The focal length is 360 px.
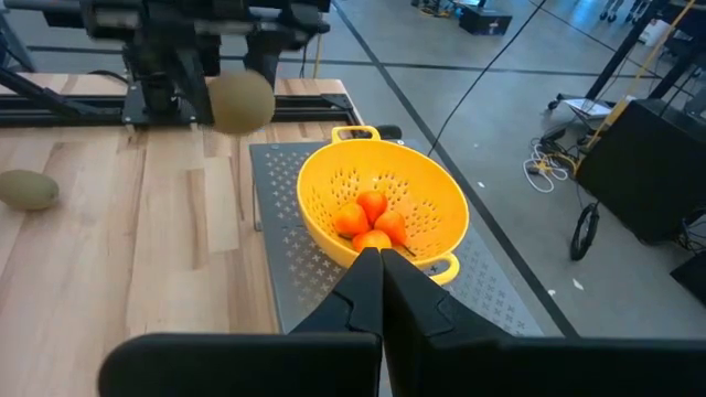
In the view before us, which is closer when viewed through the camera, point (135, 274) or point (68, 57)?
point (135, 274)

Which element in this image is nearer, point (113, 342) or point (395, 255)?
point (395, 255)

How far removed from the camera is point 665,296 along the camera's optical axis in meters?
1.753

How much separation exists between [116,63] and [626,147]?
3202mm

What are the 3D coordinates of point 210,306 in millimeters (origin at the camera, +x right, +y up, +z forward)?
(-175, -133, 447)

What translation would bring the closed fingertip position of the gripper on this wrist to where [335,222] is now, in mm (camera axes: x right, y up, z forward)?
(-24, -3, 234)

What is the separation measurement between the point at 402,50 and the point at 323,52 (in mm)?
806

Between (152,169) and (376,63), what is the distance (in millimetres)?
2819

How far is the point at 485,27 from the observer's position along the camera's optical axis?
408.0 centimetres

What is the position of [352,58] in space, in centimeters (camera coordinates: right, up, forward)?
(2.2, 121.5, 307.8)

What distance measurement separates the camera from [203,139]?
0.665 meters

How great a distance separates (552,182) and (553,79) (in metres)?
1.810

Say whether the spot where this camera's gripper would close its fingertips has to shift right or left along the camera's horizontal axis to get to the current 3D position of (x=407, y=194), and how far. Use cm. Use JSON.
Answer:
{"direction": "right", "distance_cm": 5.0}

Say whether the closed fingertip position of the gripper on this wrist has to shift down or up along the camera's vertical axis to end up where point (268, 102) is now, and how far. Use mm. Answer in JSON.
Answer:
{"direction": "up", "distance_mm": 97}

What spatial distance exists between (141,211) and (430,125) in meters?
2.260

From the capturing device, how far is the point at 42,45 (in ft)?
7.682

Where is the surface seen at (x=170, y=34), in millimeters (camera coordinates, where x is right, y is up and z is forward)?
(-129, 119, 256)

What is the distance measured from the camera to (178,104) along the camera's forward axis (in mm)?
678

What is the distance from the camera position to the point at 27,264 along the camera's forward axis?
0.441 meters

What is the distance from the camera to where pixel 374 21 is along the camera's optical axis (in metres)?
3.832

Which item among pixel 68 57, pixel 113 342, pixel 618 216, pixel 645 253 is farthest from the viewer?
pixel 68 57

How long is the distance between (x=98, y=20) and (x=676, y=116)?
255.8 centimetres

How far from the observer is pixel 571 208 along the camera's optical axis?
2.114m

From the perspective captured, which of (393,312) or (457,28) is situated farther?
(457,28)

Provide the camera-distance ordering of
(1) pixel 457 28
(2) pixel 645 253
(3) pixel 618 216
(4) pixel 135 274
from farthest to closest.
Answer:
(1) pixel 457 28
(3) pixel 618 216
(2) pixel 645 253
(4) pixel 135 274

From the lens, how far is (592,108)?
9.199ft

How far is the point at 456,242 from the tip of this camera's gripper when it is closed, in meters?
0.198
